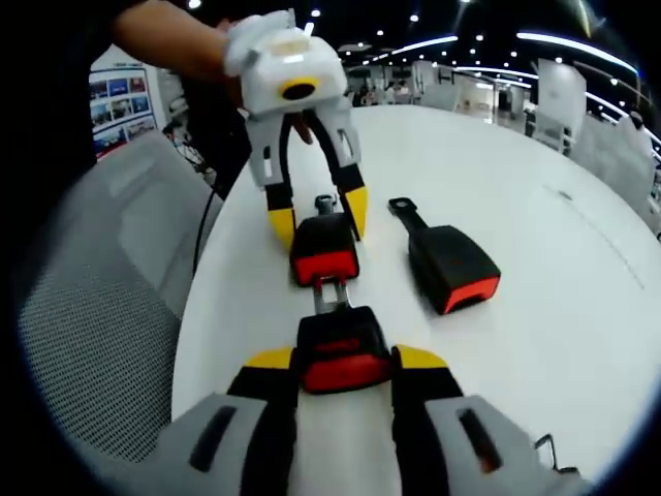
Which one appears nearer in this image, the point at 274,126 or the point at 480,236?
the point at 274,126

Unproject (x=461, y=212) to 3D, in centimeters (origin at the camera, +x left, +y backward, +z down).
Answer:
(-14.5, -22.4, -4.8)

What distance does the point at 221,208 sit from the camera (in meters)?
0.329

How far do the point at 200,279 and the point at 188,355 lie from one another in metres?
0.090

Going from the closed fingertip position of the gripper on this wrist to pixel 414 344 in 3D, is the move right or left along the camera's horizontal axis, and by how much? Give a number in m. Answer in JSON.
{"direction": "right", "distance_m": 0.045}

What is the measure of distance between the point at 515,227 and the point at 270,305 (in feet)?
0.898

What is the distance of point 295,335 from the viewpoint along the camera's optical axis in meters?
0.142

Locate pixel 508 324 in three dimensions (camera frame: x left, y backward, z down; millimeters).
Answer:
(-125, -116, 53)

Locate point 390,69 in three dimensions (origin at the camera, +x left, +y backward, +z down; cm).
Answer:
(-146.6, -428.8, -507.1)

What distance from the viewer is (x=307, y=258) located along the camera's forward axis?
15.7cm

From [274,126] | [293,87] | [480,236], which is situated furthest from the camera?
[480,236]

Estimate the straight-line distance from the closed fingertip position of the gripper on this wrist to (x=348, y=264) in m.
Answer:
0.064

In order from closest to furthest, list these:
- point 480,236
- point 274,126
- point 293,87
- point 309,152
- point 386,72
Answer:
point 293,87
point 274,126
point 480,236
point 309,152
point 386,72

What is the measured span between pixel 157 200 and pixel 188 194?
69 millimetres

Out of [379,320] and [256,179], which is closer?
[379,320]

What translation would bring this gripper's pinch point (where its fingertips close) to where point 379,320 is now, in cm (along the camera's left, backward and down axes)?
(-2.4, -1.7, -1.5)

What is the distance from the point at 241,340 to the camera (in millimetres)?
142

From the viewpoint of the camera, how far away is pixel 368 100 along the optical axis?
15.130 ft

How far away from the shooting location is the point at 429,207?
0.782 feet

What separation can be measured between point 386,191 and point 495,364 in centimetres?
23.8

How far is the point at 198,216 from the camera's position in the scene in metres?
0.280

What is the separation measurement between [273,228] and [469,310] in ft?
0.709

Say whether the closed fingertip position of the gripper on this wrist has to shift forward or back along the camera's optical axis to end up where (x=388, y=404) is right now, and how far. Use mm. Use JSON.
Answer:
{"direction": "back", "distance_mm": 27}

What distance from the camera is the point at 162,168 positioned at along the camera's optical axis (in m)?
0.223

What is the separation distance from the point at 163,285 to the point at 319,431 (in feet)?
0.705

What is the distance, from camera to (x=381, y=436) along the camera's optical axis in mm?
85
